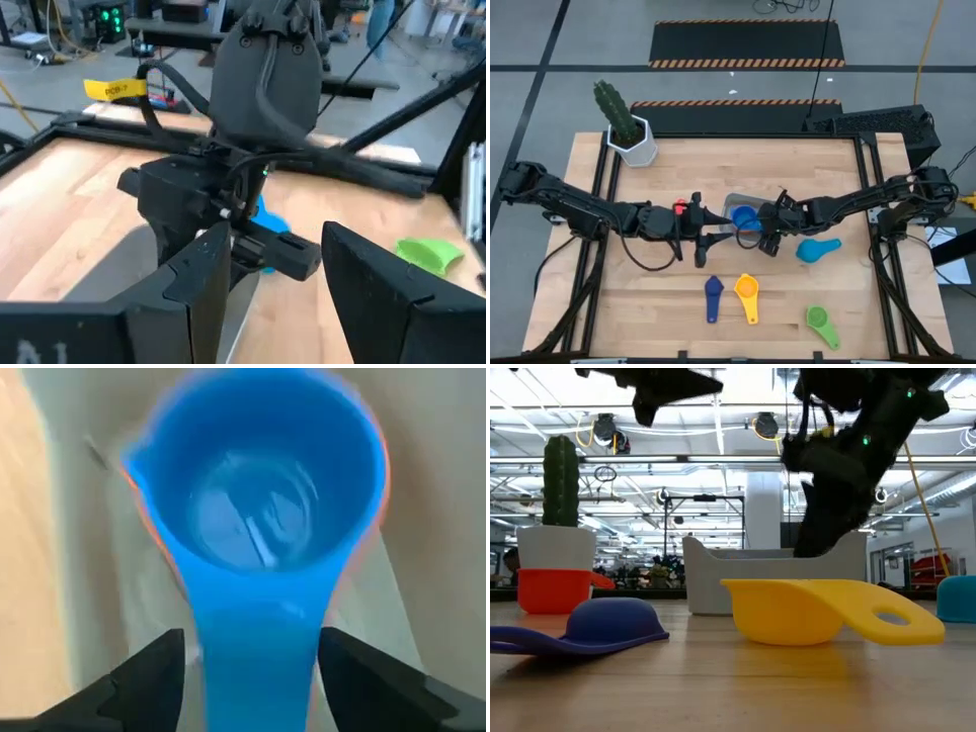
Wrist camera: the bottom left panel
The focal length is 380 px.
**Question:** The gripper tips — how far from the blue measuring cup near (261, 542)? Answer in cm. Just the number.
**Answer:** 4.5

